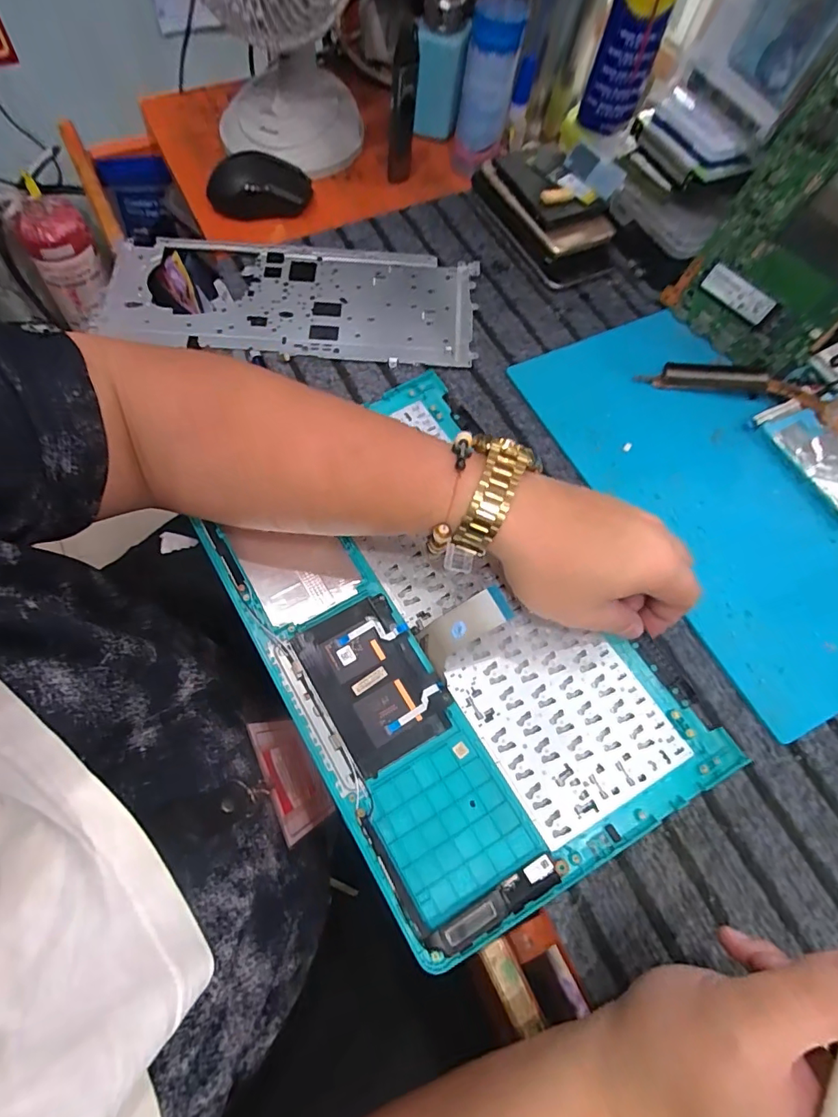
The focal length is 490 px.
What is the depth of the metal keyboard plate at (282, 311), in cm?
44.3
